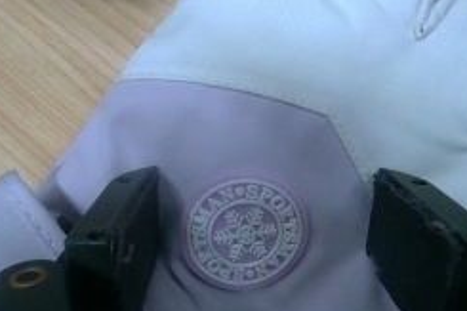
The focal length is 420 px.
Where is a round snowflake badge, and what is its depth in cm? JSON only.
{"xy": [246, 226], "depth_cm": 8.8}
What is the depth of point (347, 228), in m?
0.09
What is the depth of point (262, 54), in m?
0.09
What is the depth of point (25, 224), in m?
0.08
